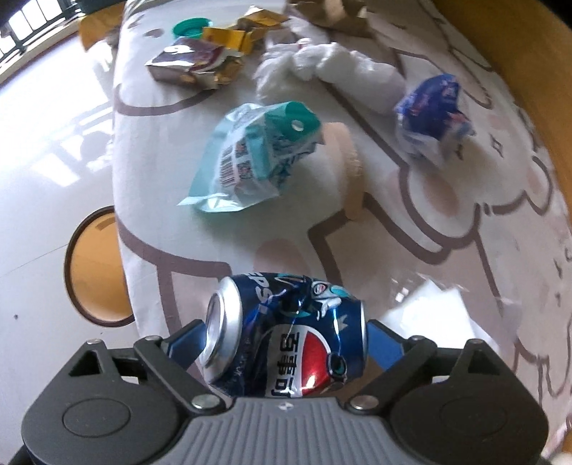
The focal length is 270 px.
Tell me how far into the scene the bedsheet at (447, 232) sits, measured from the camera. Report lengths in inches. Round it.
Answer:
Looks like 9 inches.
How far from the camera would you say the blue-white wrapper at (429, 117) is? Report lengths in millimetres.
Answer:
Roughly 218 millimetres from the viewpoint.
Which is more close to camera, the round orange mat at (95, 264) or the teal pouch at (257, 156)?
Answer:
The teal pouch sits closer.
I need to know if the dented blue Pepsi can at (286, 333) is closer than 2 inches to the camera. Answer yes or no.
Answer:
no
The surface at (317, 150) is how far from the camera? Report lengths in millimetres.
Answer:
Roughly 228 millimetres.
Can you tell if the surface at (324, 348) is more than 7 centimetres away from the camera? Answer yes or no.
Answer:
yes
